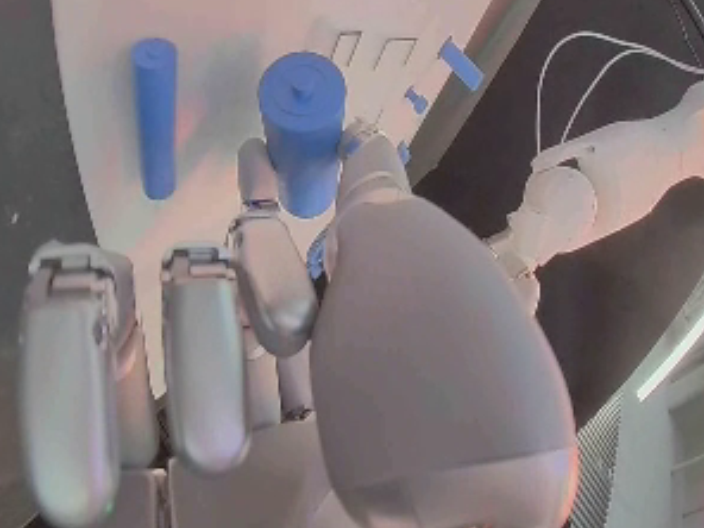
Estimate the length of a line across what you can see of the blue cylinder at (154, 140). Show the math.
Physical span ≈ 4.9 cm
Endpoints: (154, 39), (154, 198)
Apparent span = 198 - 39 = 159 px
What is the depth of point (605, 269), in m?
0.768
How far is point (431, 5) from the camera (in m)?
0.211
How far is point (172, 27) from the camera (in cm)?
9.0
